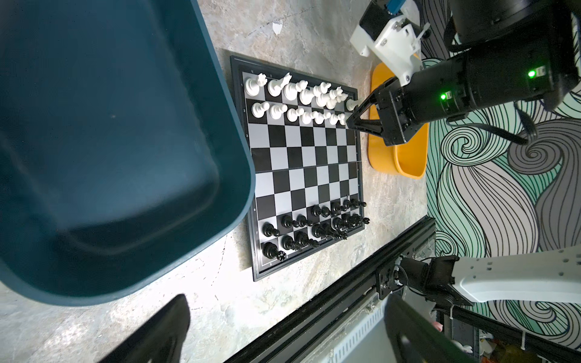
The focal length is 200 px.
Query: Splitting the image down the middle and listing items per half, on which half's list, right or left, does the yellow tray seen at <388, 164> not appear?
Result: left
Query: In the picture, is moving to the yellow tray seen at <388, 164> from the centre a move away from or towards the right edge?
Result: towards
